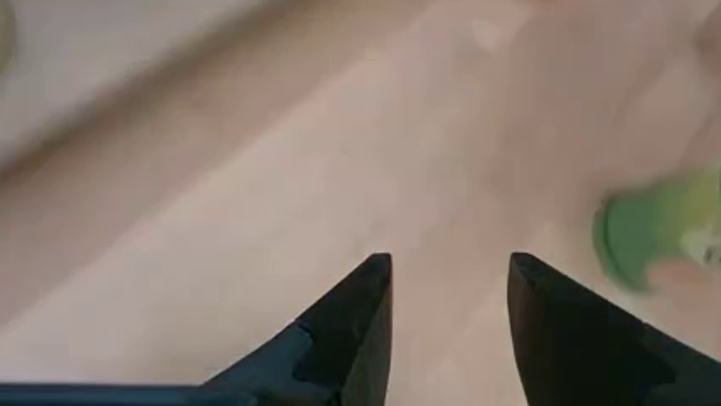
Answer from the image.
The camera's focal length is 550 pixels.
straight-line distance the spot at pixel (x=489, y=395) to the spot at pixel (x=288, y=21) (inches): 8.7
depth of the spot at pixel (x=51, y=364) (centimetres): 22.1
